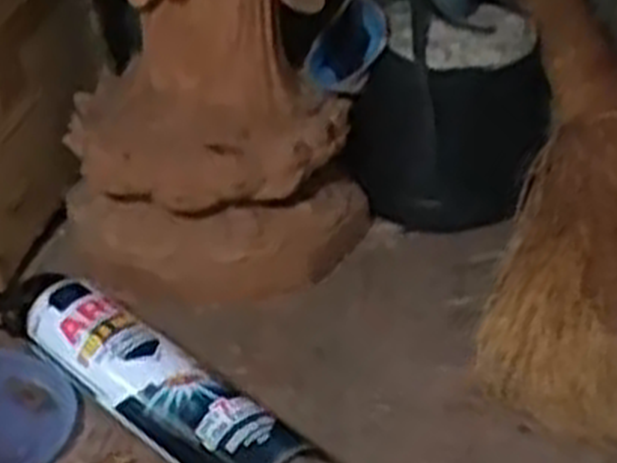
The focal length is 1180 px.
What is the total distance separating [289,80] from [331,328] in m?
0.194

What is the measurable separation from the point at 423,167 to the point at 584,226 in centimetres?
15.3

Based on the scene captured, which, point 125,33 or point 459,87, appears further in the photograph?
point 125,33

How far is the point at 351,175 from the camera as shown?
3.127ft

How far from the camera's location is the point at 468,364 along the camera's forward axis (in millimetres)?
805

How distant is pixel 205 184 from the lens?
0.863 meters

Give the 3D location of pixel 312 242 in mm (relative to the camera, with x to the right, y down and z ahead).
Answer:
(3, 9, 908)

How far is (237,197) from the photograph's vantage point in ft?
2.838

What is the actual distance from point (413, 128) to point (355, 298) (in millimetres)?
136

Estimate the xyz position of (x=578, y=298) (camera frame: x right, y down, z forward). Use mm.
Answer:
(179, 45, 788)

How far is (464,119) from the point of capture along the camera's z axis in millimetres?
878

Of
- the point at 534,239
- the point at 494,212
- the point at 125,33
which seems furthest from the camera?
the point at 125,33

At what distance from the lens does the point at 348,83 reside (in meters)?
0.909

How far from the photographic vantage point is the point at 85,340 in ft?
2.524

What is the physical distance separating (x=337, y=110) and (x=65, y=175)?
0.761 ft

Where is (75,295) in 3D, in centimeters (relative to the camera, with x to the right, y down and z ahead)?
(-15.8, 4.3, 79.5)

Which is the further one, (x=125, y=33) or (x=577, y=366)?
(x=125, y=33)

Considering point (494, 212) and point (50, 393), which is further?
point (494, 212)

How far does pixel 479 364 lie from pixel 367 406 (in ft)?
0.264

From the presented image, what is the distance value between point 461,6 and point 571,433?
0.332 m

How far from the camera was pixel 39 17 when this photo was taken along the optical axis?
36.24 inches

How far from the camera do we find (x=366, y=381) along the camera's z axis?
0.818 m

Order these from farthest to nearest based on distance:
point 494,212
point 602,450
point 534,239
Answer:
1. point 494,212
2. point 534,239
3. point 602,450
